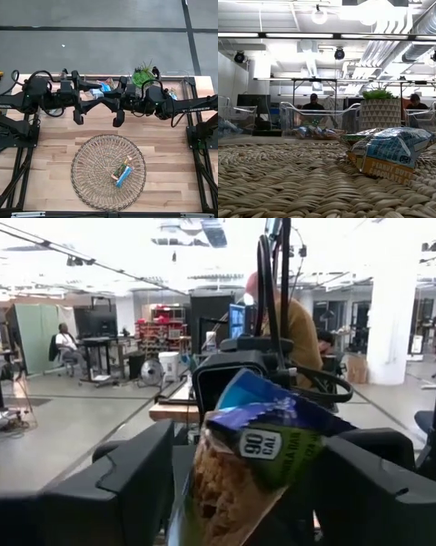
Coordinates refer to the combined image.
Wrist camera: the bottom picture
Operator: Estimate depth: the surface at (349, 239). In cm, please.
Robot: 508.0
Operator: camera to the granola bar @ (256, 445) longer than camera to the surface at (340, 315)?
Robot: no
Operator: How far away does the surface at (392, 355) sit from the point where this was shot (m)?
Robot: 4.866
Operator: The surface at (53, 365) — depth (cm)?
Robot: 577.0
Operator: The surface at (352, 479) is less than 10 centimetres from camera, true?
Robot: yes
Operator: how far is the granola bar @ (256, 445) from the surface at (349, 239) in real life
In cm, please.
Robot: 601.3
